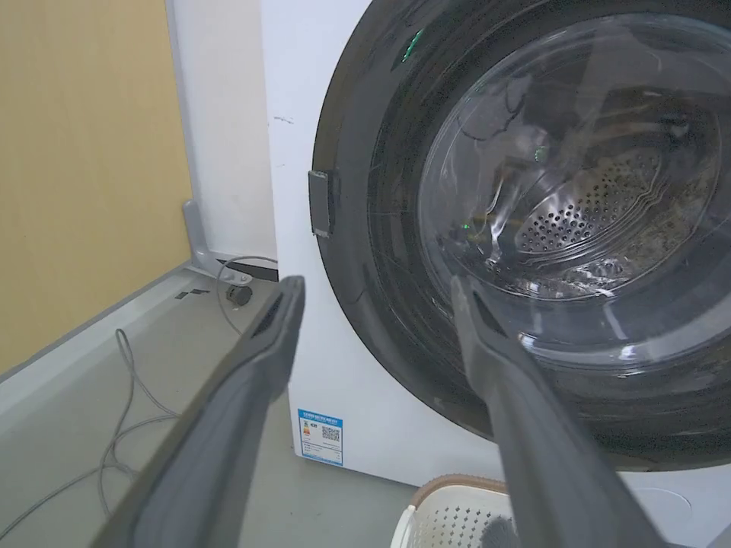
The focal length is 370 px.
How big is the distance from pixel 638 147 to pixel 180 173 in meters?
1.002

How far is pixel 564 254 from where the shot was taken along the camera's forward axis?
38.0 centimetres

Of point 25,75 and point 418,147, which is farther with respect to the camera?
point 25,75

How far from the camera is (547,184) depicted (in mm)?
351

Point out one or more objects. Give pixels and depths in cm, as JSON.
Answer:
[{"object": "yellow wall", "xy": [31, 153], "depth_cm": 65.7}]

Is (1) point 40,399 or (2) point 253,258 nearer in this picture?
(1) point 40,399

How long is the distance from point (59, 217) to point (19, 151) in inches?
5.34

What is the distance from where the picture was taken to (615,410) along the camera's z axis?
362 millimetres

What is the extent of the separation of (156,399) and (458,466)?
590 mm

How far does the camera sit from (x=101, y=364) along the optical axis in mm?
839

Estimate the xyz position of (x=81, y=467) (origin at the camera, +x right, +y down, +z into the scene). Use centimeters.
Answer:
(-47.0, 32.0, 62.6)

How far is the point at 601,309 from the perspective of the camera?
38.4 centimetres

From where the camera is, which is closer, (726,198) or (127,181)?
(726,198)

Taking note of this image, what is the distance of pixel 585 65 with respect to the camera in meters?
0.282

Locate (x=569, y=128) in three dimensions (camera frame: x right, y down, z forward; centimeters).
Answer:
(18.3, -13.1, 31.8)

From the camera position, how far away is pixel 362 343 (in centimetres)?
45.4

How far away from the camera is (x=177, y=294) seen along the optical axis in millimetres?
1085

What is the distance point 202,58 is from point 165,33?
88 millimetres
